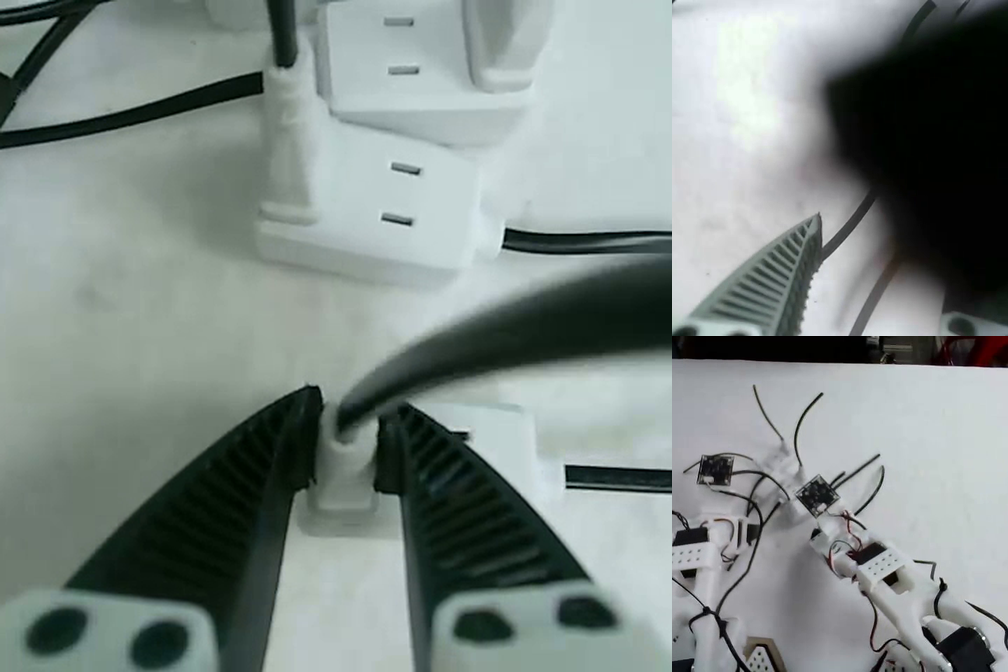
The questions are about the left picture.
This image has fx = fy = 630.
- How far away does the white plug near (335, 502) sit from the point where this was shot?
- 5.2 inches
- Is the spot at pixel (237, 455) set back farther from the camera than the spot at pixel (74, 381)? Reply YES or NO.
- NO
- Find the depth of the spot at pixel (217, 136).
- 6.5 inches
